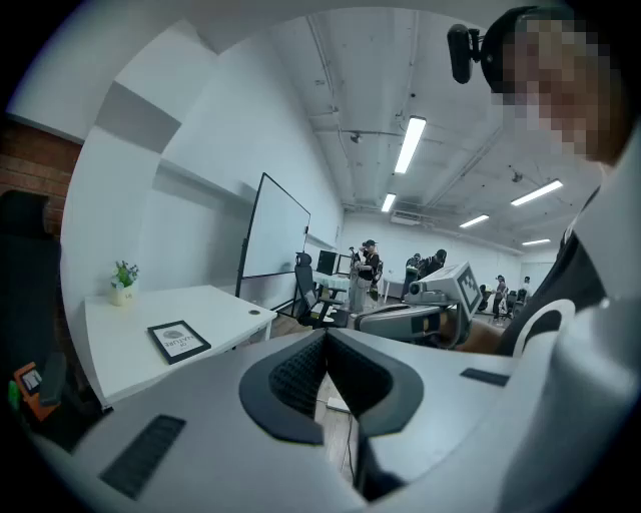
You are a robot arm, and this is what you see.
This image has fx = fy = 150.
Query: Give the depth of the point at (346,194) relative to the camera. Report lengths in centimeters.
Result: 431.1 centimeters
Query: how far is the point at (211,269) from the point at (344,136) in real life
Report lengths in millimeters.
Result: 2636 millimeters
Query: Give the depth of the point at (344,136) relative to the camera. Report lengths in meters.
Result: 2.115 meters
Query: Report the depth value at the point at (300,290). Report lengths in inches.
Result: 61.0 inches
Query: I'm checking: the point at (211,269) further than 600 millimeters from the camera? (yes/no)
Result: yes
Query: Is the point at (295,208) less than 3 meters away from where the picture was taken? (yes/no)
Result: yes
